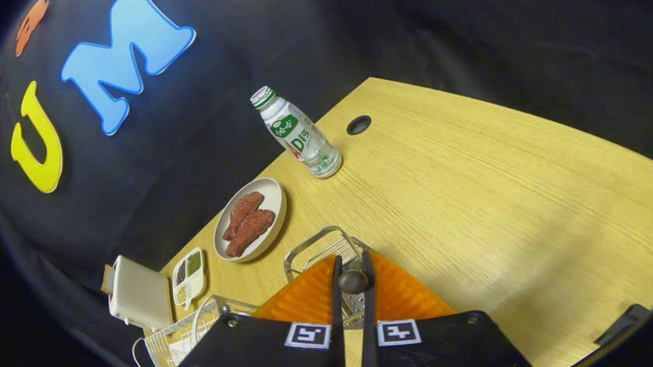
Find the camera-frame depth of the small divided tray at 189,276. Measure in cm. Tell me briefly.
Approximately 46.0 centimetres.

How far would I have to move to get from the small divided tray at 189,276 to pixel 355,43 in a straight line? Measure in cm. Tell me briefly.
Around 76.3 centimetres, point to point.

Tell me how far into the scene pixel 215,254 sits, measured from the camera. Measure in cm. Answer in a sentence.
Pixel 215,254 sits about 48.3 centimetres away.

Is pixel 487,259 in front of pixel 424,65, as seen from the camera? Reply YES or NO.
YES

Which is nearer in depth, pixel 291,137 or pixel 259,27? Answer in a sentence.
Pixel 291,137 is in front.

